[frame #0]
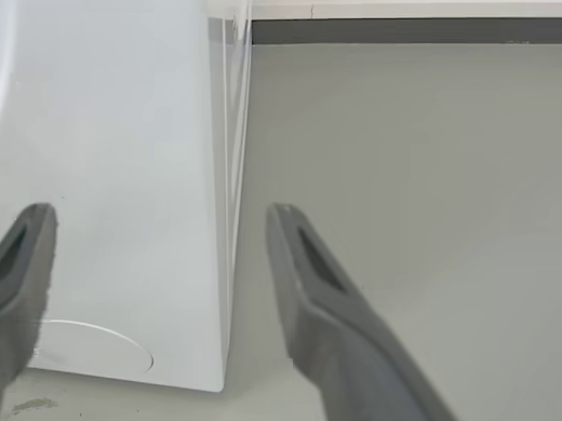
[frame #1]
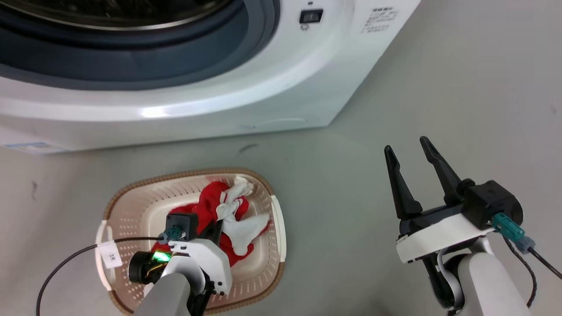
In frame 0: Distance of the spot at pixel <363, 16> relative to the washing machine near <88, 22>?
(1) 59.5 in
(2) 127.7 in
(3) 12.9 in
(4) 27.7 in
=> (4) 27.7 in
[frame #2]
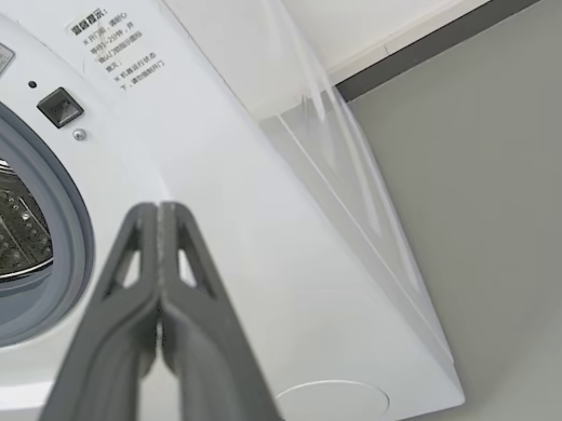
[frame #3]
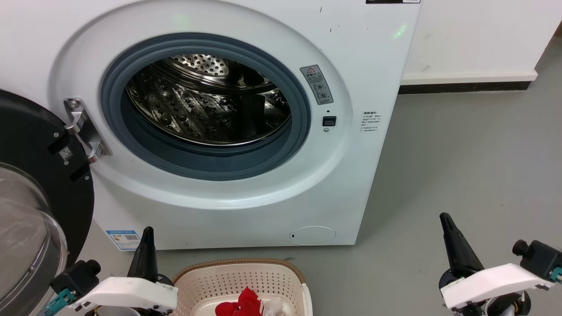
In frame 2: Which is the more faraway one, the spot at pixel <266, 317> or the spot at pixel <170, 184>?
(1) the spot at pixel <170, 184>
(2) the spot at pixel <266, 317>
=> (2) the spot at pixel <266, 317>
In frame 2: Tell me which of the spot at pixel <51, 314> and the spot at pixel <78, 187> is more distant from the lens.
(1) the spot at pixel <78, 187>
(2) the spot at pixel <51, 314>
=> (2) the spot at pixel <51, 314>
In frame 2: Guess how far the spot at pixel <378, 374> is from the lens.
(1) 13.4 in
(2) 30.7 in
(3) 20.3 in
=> (3) 20.3 in
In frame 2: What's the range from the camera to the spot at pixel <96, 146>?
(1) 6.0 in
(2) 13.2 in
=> (2) 13.2 in
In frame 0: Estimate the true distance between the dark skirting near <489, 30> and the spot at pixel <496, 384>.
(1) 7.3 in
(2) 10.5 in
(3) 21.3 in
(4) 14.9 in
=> (3) 21.3 in
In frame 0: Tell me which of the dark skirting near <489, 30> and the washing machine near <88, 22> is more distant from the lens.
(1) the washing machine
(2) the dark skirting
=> (2) the dark skirting
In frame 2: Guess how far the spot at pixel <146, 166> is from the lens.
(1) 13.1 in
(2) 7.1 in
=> (1) 13.1 in
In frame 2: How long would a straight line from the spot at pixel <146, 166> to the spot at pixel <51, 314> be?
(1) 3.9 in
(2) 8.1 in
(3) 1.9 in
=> (2) 8.1 in
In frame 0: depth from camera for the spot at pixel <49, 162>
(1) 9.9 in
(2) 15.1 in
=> (1) 9.9 in
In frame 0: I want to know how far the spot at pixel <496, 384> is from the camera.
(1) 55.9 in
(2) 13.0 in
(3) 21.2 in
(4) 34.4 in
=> (3) 21.2 in
